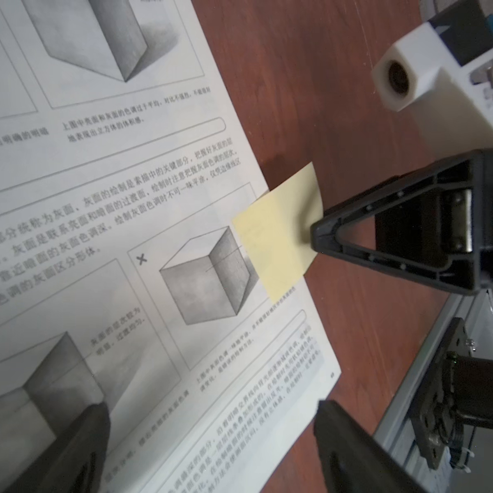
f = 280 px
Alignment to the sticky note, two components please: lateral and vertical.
right by 0.039m, then up by 0.016m
